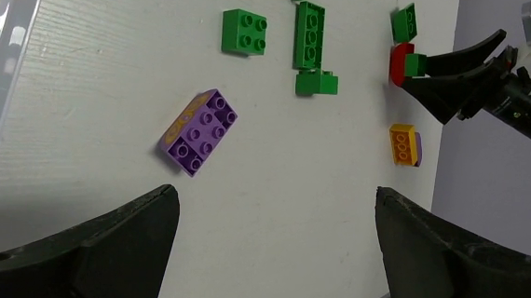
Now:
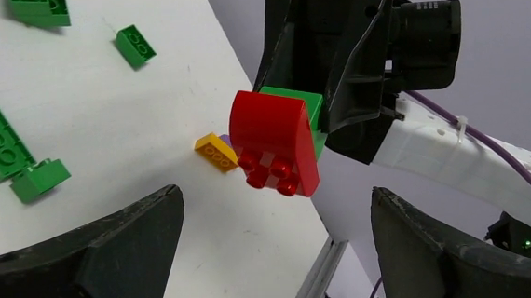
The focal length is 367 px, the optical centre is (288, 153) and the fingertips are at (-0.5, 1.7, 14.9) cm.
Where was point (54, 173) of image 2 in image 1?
[330, 85]
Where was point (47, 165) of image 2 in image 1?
[329, 76]
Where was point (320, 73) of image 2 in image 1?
out of view
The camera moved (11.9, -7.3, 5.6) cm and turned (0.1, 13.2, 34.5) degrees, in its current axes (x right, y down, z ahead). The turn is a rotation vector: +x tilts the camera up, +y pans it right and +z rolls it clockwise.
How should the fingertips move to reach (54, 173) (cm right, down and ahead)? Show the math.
Match in image 1: (330, 85)
Lens distortion: small
Without the rotation = (330, 85) rotated by (-0.1, -13.2, -34.5) degrees = (204, 98)
Parallax in x = 204 - 54 = 150 px
Pixels from centre = 204 - 288 = -84 px
Depth = (focal length * move right - pixels from centre * move ahead) / parallax = (367 * 11.9 - (-84) * 5.6) / 150 = (4367.3 - (-470.4)) / 150 = 4837.7 / 150 = 32.3 cm
Right of the camera ≈ -20.9 cm
Down from the camera ≈ 1.8 cm
Offset = (right, down, depth) - fingertips = (-20.9, 1.8, 32.3) - (-0.5, 1.7, 14.9) = (-20.4, 0.1, 17.4) cm
Between the fingers? no
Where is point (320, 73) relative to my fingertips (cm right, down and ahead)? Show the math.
Match in image 1: out of view, so can't triangulate
Estimated depth ≈ 24.4 cm
Right of the camera = (x - centre x) * depth / focal length = (320 - 288) * 24.4 / 367 = 2.1 cm
Down from the camera = (y - centre y) * depth / focal length = (73 - 153) * 24.4 / 367 = -5.3 cm
Offset = (right, down, depth) - fingertips = (2.1, -5.3, 24.4) - (-0.5, 1.7, 14.9) = (2.6, -7.0, 9.5) cm
Between the fingers? no
